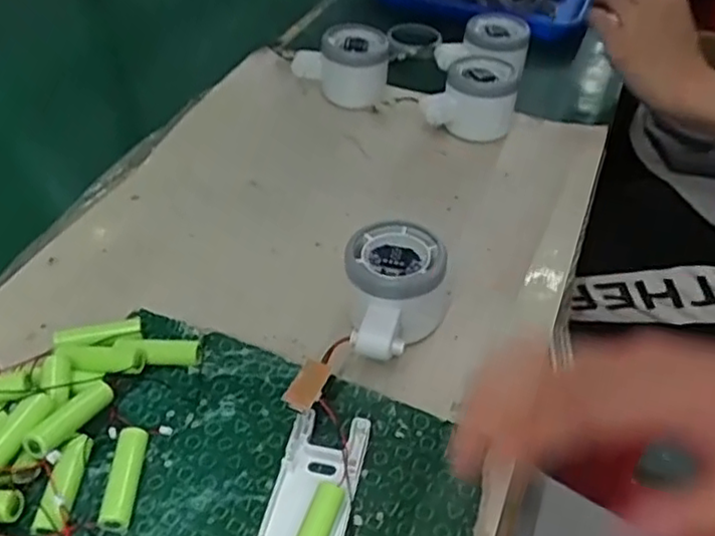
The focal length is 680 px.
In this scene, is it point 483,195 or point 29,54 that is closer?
point 483,195

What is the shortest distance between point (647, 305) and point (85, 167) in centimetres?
85.5

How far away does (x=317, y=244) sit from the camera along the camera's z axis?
46.7 centimetres

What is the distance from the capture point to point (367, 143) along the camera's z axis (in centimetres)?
55.9

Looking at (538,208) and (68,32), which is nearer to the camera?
(538,208)

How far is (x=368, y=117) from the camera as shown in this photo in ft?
1.907

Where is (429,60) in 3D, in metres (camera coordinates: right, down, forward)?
(0.068, -0.197, 0.643)

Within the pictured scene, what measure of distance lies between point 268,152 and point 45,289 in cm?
19.4

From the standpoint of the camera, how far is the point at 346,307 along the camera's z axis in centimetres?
41.8

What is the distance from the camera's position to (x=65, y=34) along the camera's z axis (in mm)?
985

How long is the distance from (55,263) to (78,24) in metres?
0.676

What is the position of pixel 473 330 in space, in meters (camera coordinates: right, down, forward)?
(0.072, 0.039, 0.418)

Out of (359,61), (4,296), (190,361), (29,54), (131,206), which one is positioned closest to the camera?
(190,361)

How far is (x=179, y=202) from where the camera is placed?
491 millimetres

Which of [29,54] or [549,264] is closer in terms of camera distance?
[549,264]

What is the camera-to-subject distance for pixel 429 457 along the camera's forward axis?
34.8cm

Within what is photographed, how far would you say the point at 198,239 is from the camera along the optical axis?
18.60 inches

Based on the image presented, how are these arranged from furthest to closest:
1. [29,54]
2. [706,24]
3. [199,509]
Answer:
[706,24]
[29,54]
[199,509]

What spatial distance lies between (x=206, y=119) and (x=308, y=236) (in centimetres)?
14.7

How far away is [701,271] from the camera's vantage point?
0.649 metres

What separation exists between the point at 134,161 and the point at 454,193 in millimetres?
251

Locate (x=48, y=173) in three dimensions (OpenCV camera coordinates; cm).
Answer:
(-48.1, -14.8, 106.9)

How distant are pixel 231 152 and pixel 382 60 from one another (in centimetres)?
15.8
